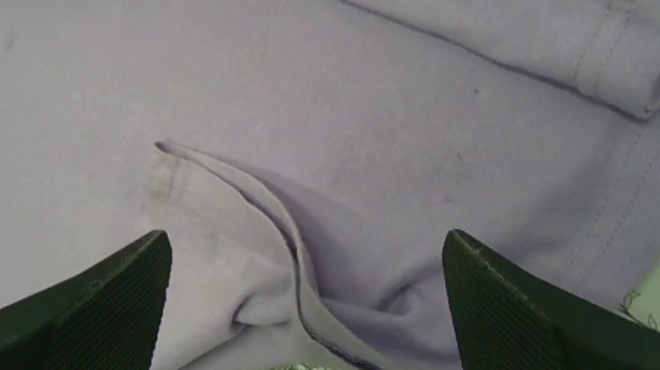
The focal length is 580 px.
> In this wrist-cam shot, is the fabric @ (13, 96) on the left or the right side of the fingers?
left
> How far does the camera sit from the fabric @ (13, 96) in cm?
about 31.2 centimeters
